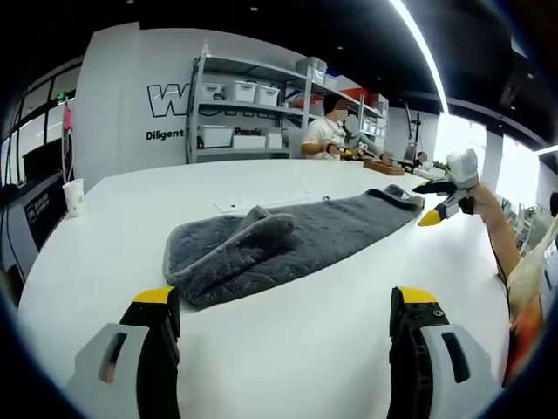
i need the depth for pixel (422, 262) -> 24.3 cm
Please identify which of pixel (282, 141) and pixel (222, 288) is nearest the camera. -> pixel (222, 288)
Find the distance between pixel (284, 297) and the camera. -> 18.3 cm
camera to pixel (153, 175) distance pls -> 59.6 cm
